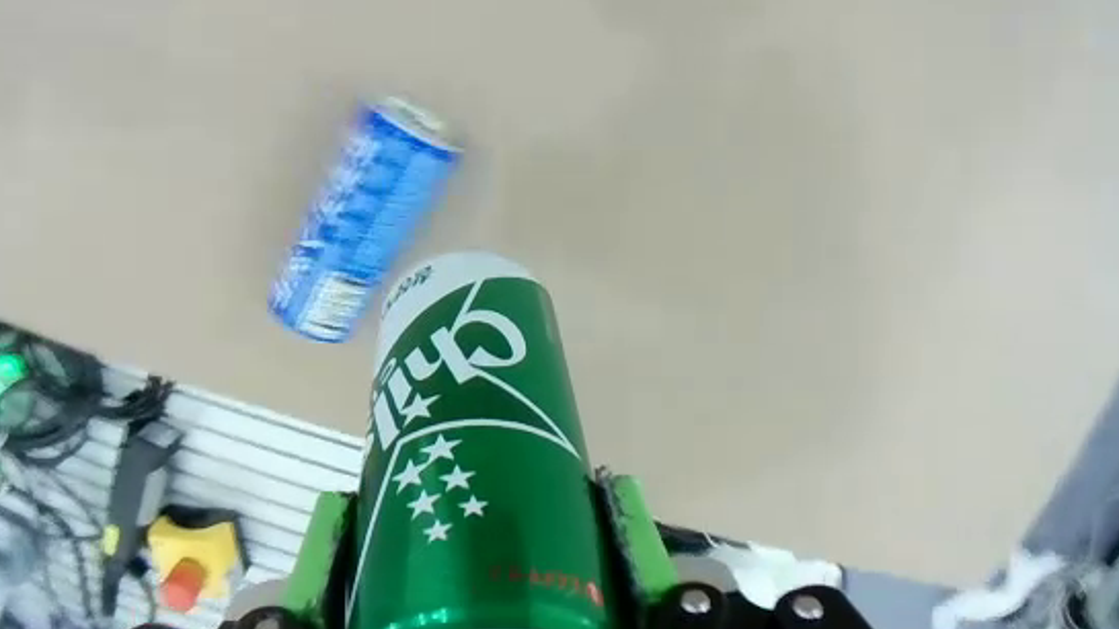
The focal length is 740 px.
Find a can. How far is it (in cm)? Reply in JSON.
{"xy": [399, 157], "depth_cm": 35.5}
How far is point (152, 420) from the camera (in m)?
0.646
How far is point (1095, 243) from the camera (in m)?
0.394
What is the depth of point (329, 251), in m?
0.376
